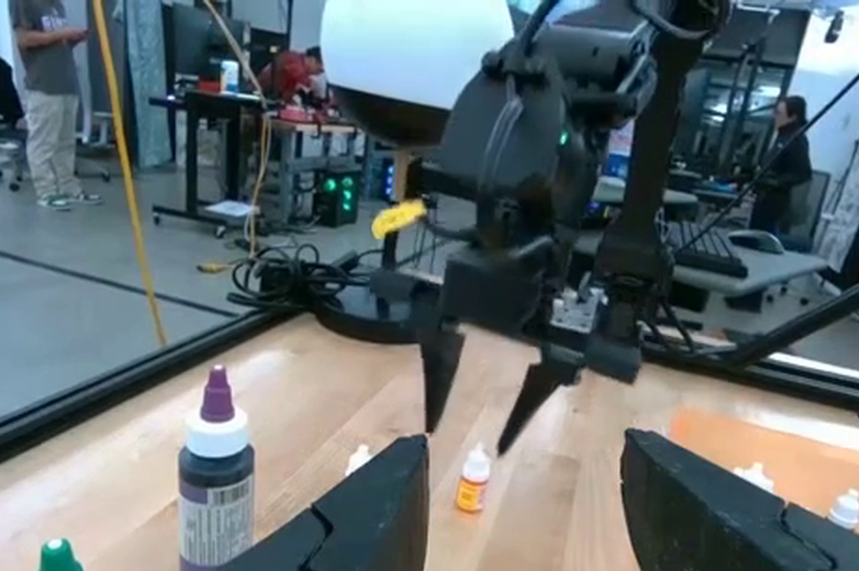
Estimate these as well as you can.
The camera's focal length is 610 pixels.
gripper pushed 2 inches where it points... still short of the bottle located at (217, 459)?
yes

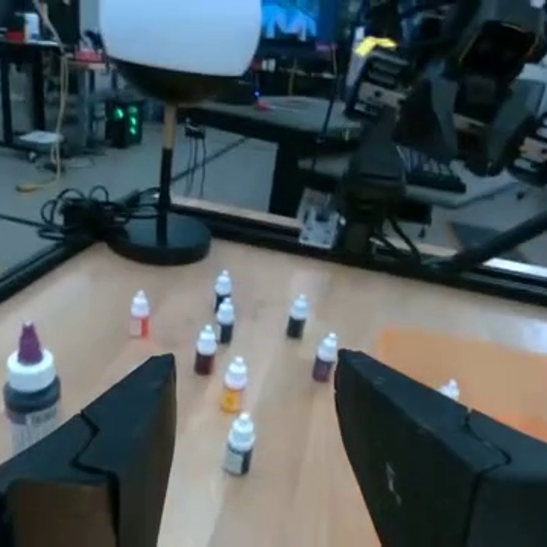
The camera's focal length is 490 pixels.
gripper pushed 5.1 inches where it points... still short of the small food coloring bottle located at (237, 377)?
yes

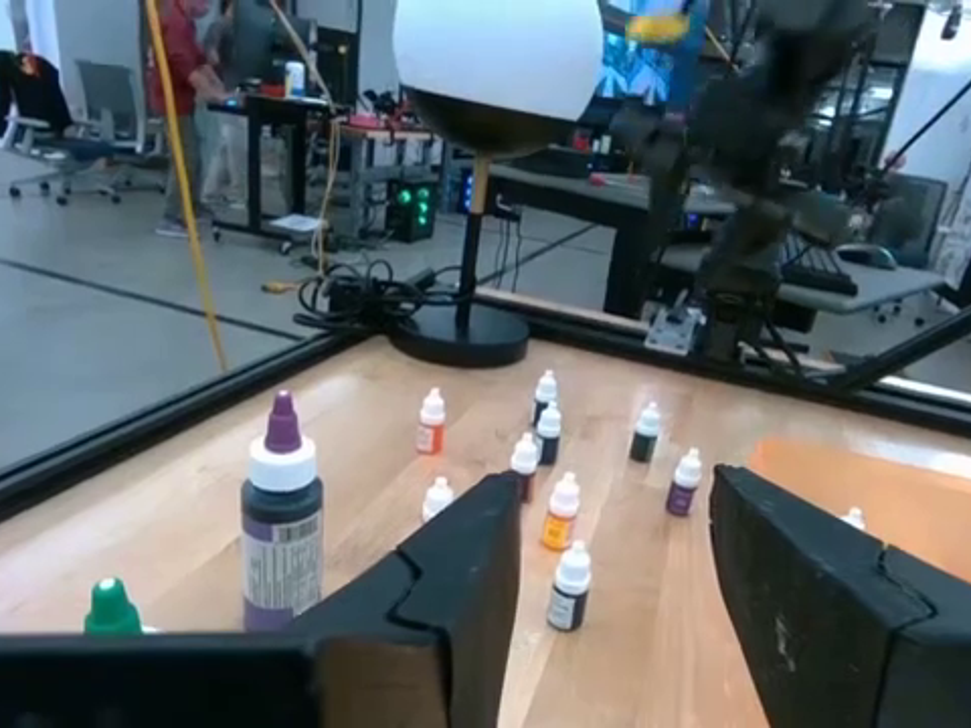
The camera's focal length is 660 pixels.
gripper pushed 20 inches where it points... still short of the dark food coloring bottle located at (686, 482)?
no

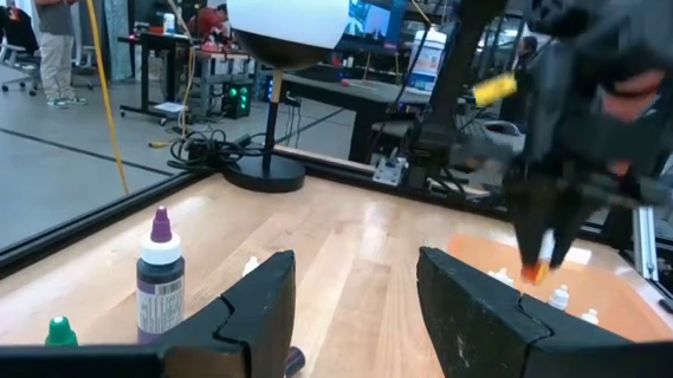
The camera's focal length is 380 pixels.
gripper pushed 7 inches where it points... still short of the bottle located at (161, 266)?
no

